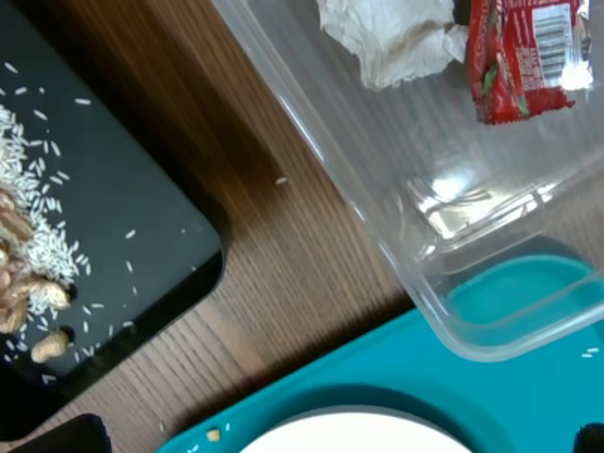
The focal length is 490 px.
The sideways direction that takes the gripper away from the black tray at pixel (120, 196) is right.
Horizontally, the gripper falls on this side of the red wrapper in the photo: left
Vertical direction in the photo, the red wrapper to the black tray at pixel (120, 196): down.
